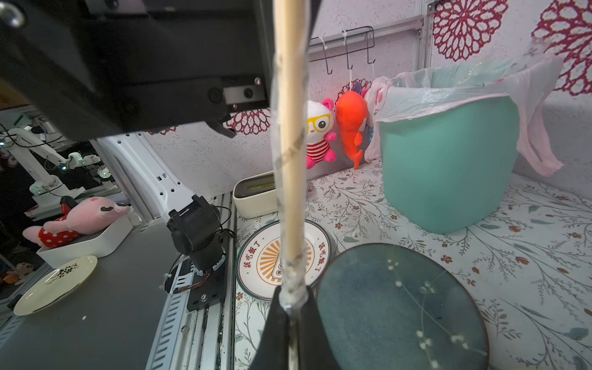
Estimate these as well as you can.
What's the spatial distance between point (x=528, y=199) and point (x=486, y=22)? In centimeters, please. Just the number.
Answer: 42.4
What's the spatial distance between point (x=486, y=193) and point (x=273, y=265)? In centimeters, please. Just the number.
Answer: 42.0
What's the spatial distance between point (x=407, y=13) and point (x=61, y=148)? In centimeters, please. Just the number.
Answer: 147.6
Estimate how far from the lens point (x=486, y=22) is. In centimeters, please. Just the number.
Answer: 52.5
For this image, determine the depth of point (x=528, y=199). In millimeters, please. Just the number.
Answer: 434
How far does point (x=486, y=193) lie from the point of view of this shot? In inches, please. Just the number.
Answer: 14.7
